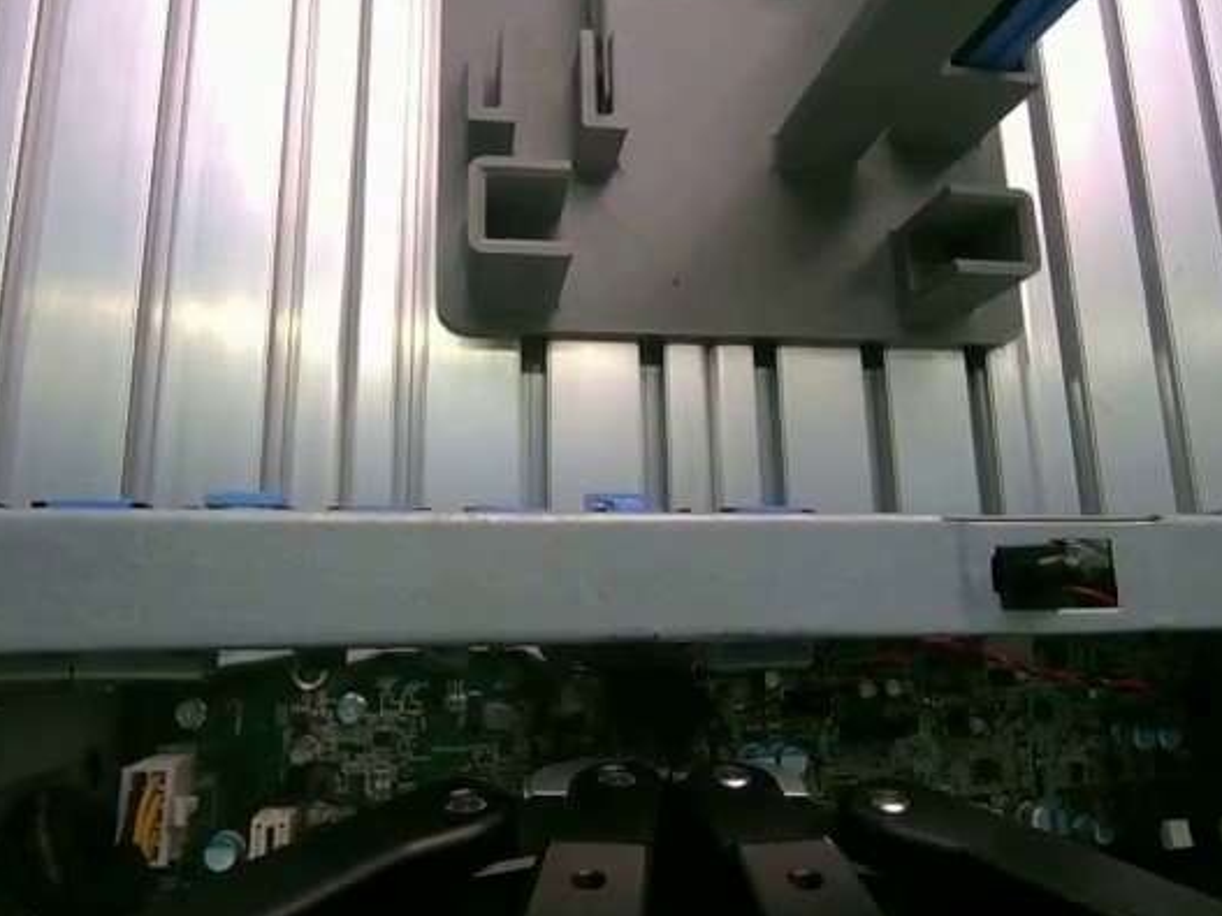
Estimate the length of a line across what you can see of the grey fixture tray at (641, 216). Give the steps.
Physical size ≈ 19.9 cm
Edges: (442, 94), (1012, 108)
Size in the image = √((1012 - 442)² + (108 - 94)²) = 570 px
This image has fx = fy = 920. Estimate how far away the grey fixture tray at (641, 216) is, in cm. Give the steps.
Distance from the camera = focal length · physical size / size in the image = 920 · 19.9 / 570 = 32.1 cm
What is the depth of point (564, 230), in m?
0.31
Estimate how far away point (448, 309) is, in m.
0.30
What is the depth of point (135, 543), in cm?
10.9
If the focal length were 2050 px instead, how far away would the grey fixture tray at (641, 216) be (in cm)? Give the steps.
Distance from the camera = focal length · physical size / size in the image = 2050 · 19.9 / 570 = 71.6 cm
